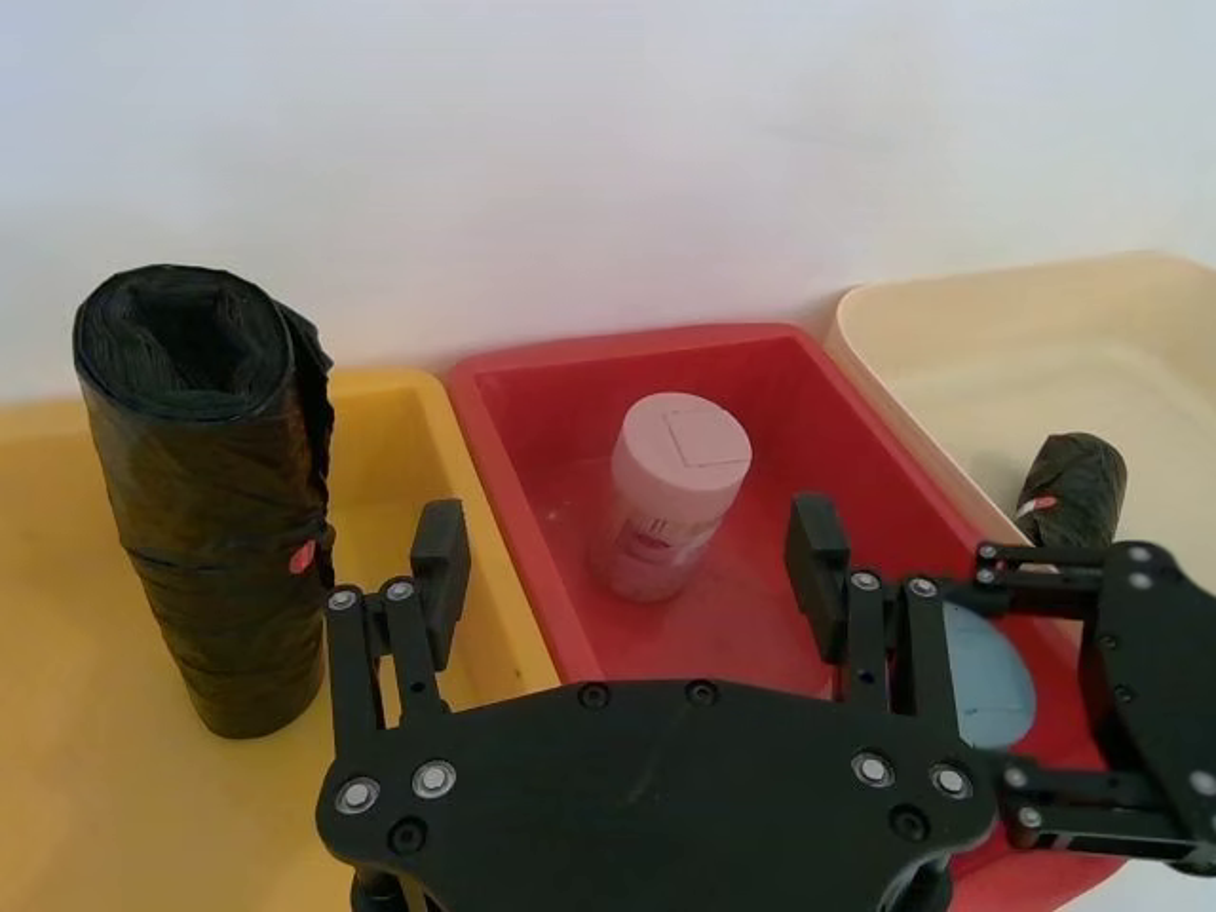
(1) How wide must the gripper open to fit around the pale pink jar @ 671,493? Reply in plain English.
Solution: The breadth of the pale pink jar @ 671,493 is about 4.5 cm.
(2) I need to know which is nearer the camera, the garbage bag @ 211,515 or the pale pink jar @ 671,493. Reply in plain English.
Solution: In the depth comparison of the garbage bag @ 211,515 and the pale pink jar @ 671,493, the closer one is the garbage bag.
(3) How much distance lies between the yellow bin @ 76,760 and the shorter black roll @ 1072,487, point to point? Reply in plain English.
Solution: The vector from the yellow bin @ 76,760 to the shorter black roll @ 1072,487 has a length of 45.8 cm.
